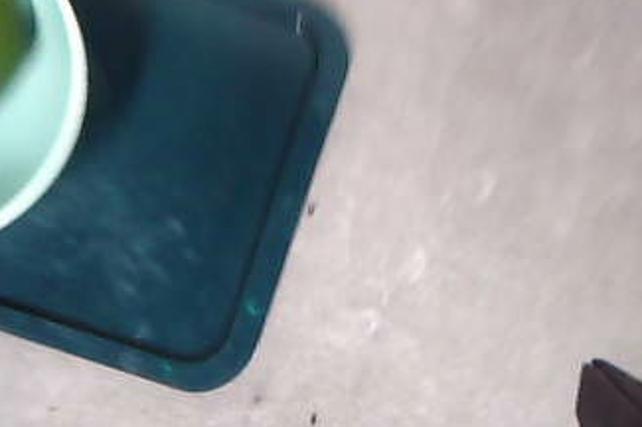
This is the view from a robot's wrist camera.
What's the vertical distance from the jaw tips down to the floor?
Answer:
23.2 cm
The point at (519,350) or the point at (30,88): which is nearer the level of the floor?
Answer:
the point at (519,350)
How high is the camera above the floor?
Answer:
35.5 cm
